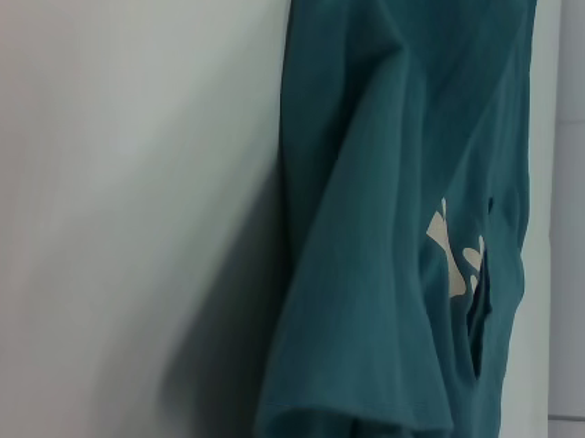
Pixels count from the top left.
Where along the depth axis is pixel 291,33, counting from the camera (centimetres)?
The image puts pixel 291,33 at a depth of 24 cm.
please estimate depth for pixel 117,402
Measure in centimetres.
The z-distance from the camera to pixel 117,402 is 16 cm.
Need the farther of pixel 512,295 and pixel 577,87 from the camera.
Checking pixel 512,295 against pixel 577,87, the farther from the camera turns out to be pixel 577,87.
